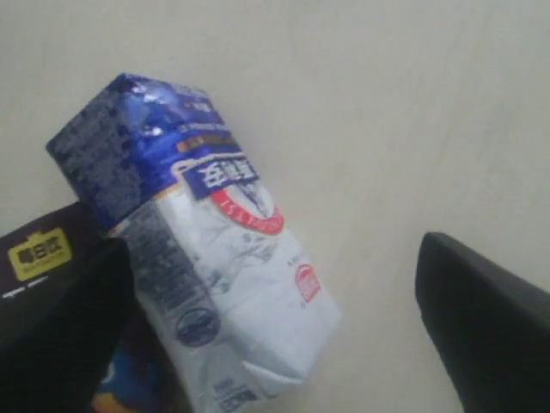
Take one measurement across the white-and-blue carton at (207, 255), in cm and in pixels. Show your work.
Real size ≈ 10.2 cm
Edges: (110, 83), (283, 390)
Apparent size = sqrt((283 - 110)^2 + (390 - 83)^2) = 352 px
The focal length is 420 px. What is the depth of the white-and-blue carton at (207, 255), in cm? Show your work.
Depth = focal length * real size / apparent size = 420 * 10.2 / 352 = 12.2 cm
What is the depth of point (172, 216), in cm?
12.1
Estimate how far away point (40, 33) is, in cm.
19.5
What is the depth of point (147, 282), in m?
0.121
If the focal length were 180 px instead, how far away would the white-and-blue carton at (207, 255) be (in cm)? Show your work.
Depth = focal length * real size / apparent size = 180 * 10.2 / 352 = 5.2 cm
